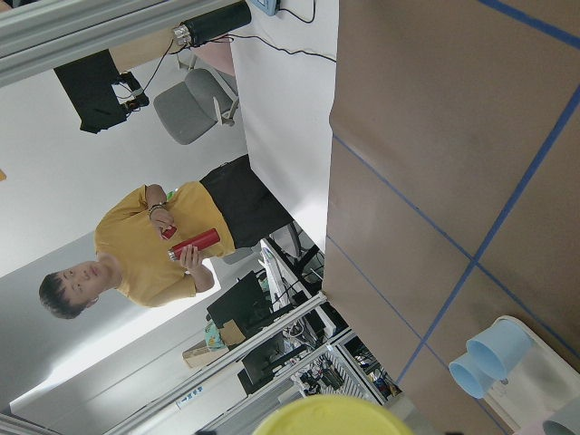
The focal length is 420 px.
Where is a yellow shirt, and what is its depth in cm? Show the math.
Pixel: (154, 281)
Endpoints: (122, 266), (220, 211)
Size in pixels = sqrt((220 - 122)^2 + (266 - 211)^2) = 112 px
True size ≈ 49.0 cm
Depth = focal length * true size / size in pixels = 420 * 49.0 / 112 = 183.8 cm
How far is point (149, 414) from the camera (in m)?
1.340
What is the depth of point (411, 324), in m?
1.062
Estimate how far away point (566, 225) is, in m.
0.534
